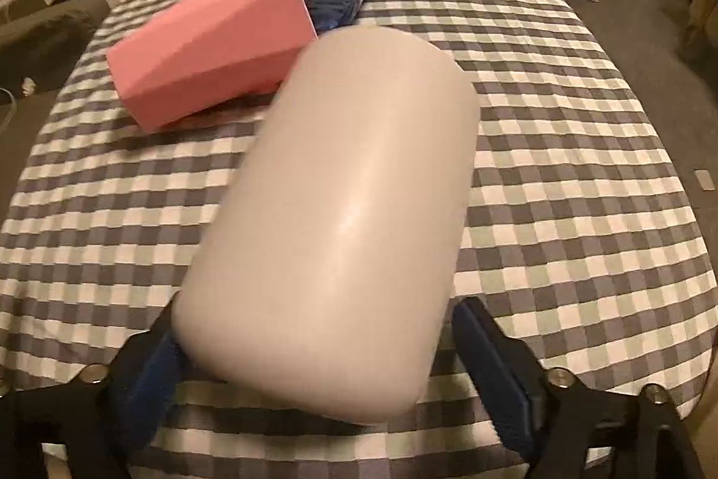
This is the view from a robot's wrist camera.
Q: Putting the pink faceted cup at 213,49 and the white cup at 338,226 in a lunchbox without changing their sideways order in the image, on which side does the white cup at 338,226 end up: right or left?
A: right
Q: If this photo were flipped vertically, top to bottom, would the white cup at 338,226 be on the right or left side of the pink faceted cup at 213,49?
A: right
